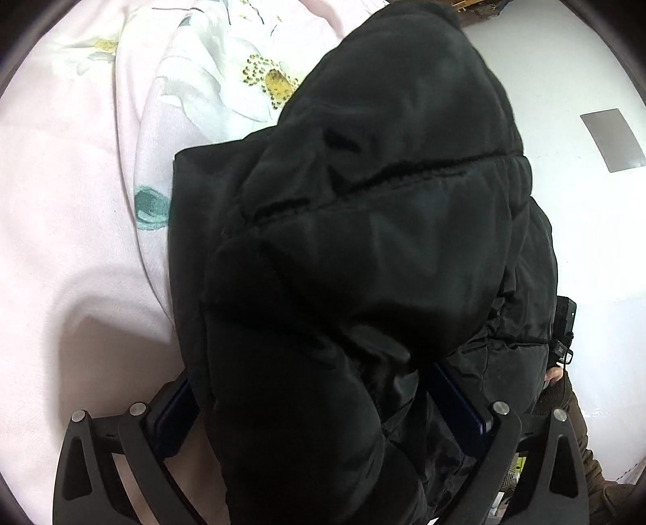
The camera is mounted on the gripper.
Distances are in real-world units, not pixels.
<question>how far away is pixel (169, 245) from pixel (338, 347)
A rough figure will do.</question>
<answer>72 millimetres</answer>
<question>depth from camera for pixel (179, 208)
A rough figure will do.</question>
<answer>81 millimetres</answer>
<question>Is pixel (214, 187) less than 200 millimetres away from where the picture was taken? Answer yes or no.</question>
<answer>Yes</answer>
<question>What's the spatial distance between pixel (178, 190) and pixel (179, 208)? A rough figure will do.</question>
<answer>8 millimetres</answer>
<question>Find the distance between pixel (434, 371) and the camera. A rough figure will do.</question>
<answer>93 millimetres</answer>
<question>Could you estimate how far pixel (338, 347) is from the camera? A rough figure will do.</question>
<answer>68 millimetres</answer>
